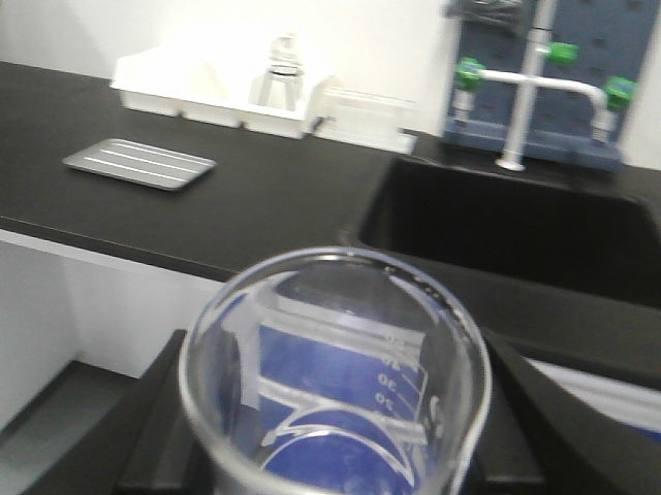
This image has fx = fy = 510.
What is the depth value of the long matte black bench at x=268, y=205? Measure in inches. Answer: 34.3 inches, roughly.
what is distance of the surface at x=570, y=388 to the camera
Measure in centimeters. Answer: 59.3 centimeters from the camera.
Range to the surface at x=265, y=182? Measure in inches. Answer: It's roughly 37.8 inches from the lens.
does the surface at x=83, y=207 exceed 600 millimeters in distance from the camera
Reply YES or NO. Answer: YES.
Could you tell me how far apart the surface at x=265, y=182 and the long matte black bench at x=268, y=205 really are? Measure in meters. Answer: They're about 0.102 meters apart.
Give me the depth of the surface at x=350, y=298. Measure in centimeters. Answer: The depth is 12.0 centimeters.
